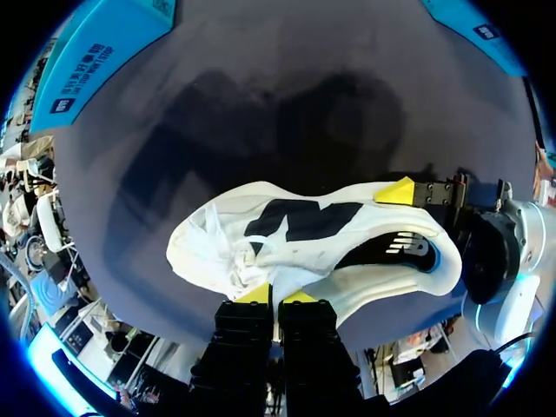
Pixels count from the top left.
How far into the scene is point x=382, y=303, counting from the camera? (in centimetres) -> Around 23.9 centimetres
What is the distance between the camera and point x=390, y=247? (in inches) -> Around 6.3 inches
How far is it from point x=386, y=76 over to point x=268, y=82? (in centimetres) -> Around 13.4 centimetres
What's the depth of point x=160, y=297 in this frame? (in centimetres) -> Around 29.1 centimetres
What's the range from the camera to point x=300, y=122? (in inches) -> Around 6.6 inches
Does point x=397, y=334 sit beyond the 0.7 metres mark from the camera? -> No
